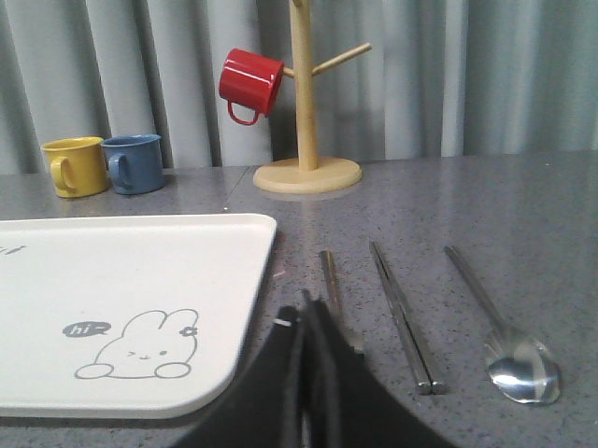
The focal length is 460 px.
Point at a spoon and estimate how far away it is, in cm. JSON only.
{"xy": [509, 350], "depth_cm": 26.6}
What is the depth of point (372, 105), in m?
0.69
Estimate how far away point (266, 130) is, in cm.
70.8
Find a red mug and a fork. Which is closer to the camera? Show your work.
Red mug: at (250, 84), depth ≈ 57.2 cm
Fork: at (334, 290), depth ≈ 34.2 cm
Compare the depths: 34.2 < 57.2
Answer: fork
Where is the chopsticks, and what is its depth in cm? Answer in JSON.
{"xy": [404, 313], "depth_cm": 30.8}
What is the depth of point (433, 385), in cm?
24.6
